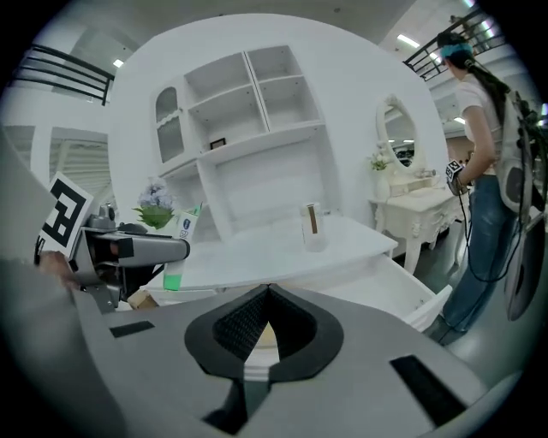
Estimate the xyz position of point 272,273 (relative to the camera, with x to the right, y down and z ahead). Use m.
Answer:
(0.000, 0.158, 0.364)

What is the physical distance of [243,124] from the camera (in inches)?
29.59

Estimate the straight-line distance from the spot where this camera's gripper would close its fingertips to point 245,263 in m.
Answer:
0.377

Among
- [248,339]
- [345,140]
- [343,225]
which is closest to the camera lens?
[248,339]

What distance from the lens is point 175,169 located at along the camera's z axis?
60.3 cm

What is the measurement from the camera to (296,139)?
0.727m

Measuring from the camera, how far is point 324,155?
0.683m

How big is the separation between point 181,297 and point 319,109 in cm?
104.3

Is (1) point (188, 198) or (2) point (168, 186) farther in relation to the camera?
(1) point (188, 198)

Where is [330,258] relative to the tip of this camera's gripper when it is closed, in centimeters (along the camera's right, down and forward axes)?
(17.8, 6.4, 25.3)

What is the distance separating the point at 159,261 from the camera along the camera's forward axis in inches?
4.07

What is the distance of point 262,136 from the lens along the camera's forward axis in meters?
0.569

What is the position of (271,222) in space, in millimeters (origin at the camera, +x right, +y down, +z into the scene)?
(-6, 23, 901)

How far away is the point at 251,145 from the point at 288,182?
34.1 centimetres

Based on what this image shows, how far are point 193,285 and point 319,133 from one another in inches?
36.83

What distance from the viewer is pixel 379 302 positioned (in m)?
0.272

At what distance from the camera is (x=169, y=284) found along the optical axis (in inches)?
4.74

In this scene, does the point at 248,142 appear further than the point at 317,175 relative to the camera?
No

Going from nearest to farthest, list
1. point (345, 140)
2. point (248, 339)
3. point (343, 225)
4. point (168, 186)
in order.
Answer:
point (248, 339) < point (343, 225) < point (168, 186) < point (345, 140)

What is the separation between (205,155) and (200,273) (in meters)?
0.570

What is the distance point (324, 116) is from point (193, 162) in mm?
726

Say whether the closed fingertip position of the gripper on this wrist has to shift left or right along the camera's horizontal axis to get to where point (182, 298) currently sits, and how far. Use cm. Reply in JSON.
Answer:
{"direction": "left", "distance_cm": 32.7}

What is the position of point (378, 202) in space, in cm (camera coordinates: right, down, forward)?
(76.8, -12.6, 78.9)

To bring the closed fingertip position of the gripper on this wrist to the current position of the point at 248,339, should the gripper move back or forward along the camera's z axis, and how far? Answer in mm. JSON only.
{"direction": "back", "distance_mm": 34}

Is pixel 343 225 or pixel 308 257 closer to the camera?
pixel 308 257

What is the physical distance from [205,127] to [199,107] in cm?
20.7

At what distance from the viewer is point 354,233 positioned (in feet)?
1.512
